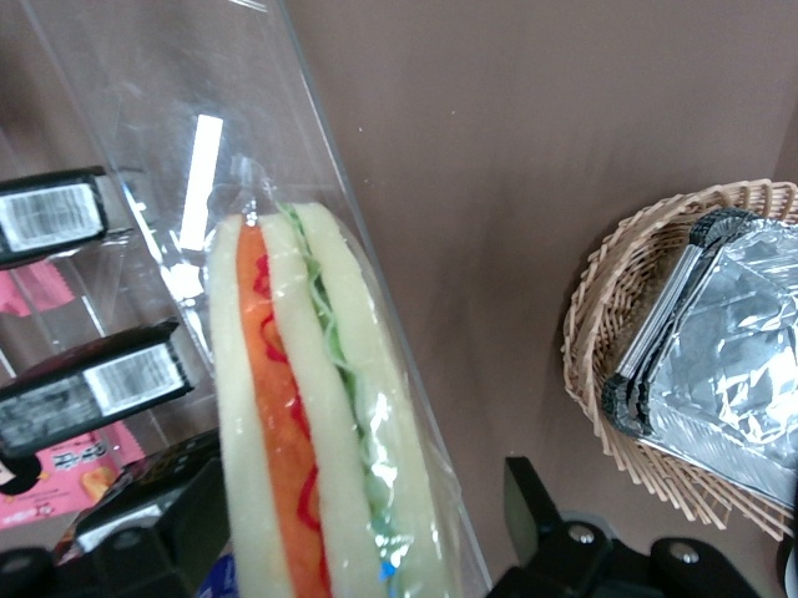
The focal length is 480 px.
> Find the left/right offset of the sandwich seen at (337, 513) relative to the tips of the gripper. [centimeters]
left by 0.7 cm
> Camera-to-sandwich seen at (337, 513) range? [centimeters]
11.9 cm
